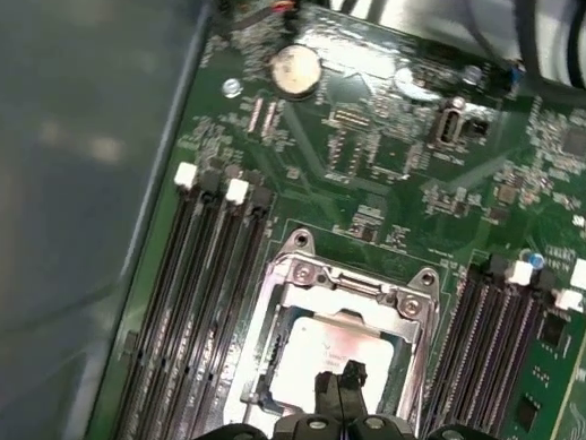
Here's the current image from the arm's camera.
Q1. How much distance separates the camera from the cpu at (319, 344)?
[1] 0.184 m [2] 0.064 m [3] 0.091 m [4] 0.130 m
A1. 1

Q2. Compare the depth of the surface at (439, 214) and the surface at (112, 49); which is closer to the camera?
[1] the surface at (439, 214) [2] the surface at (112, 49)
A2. 2

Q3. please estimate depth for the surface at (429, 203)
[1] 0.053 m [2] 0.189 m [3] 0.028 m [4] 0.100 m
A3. 2

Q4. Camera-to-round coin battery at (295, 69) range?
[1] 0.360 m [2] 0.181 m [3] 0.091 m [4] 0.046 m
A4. 2

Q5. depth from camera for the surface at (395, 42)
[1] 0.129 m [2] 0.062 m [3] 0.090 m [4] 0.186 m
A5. 4

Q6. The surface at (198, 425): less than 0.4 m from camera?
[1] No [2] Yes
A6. 2

